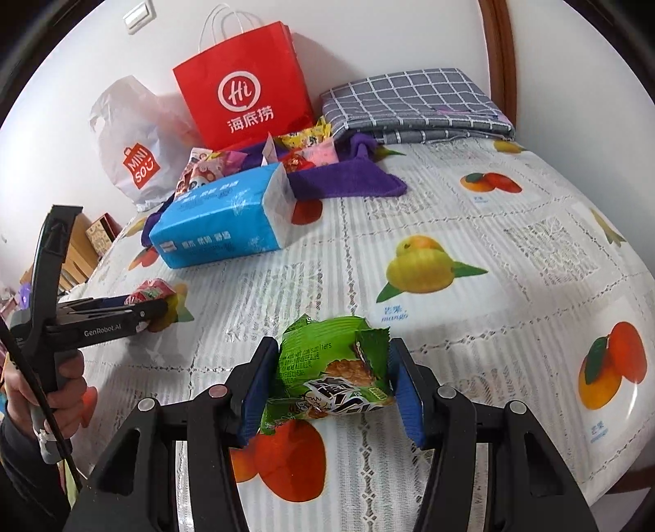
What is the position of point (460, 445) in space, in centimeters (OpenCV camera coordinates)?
(3.4, 4.4, 4.9)

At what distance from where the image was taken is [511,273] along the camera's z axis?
0.16 m

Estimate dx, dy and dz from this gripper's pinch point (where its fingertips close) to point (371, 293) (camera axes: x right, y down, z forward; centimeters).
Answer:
(2.6, -2.6, 4.8)

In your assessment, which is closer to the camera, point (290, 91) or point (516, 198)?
point (516, 198)

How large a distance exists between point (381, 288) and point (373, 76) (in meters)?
0.52

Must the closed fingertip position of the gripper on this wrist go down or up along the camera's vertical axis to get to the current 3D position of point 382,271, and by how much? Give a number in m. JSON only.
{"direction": "up", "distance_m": 0.042}

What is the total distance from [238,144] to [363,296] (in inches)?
17.21

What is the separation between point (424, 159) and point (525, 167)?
156mm

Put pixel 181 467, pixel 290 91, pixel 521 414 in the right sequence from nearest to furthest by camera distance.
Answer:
pixel 521 414 → pixel 181 467 → pixel 290 91

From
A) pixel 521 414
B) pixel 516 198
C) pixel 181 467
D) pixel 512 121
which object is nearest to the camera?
pixel 521 414

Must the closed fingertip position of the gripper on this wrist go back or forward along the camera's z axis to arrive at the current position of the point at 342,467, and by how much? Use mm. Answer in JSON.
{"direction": "back", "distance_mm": 24}

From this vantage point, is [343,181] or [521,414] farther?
[343,181]

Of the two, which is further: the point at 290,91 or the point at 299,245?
the point at 290,91

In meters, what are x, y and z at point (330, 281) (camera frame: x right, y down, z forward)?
(-0.001, 0.002, 0.194)

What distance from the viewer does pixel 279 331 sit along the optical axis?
6.65 inches

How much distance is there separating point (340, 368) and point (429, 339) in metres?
0.07

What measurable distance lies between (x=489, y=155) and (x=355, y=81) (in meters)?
0.34

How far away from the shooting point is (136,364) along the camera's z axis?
0.574ft

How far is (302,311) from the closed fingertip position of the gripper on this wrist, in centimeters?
5.5

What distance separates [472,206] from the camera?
22.0cm

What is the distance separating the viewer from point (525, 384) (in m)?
0.10

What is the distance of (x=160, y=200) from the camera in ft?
1.56

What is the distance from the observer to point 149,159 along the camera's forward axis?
15.37 inches

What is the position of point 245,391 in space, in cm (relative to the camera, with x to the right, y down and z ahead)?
(-2.9, 3.8, 7.5)

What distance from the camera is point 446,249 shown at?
19.0 centimetres

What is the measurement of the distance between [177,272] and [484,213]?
34.0cm

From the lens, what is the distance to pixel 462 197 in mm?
233
